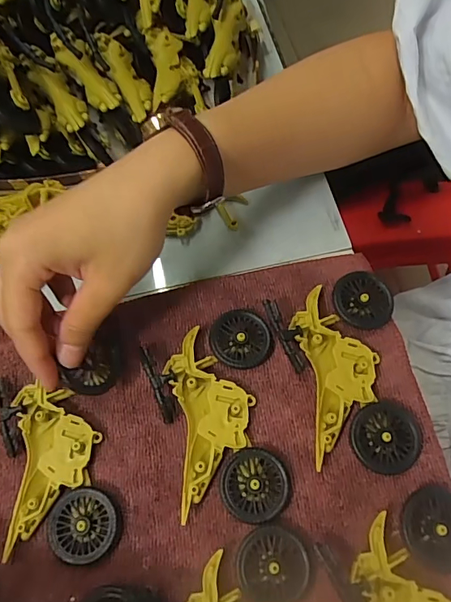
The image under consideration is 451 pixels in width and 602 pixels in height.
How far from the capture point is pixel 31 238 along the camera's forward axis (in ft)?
0.673

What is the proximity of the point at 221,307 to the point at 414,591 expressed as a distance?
0.604ft

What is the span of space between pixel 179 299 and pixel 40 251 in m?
0.114

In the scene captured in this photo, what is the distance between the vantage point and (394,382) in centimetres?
27.4

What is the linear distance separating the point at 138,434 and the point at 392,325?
16.9 cm

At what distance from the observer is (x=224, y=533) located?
0.813 ft

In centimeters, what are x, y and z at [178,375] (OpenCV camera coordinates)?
(-2.8, 4.5, 27.6)

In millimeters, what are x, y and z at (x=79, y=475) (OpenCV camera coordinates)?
(-82, 97, 257)

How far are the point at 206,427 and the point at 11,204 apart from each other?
195 millimetres

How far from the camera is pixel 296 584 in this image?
231 mm

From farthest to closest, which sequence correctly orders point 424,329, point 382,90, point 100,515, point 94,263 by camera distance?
point 424,329
point 382,90
point 100,515
point 94,263

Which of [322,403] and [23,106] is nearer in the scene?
[322,403]

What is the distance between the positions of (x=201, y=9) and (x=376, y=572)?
15.78 inches

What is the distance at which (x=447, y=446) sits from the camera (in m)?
0.335

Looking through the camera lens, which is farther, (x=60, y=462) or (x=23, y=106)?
(x=23, y=106)

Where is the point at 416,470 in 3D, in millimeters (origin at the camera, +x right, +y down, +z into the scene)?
(105, 93, 252)

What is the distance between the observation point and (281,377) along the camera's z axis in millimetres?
279

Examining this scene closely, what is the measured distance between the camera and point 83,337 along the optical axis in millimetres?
242

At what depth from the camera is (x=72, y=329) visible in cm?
23.8

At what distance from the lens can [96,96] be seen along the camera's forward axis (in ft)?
1.049

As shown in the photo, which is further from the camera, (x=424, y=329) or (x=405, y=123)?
(x=424, y=329)

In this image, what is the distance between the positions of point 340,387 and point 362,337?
0.123 feet

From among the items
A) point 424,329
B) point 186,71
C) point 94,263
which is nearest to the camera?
point 94,263
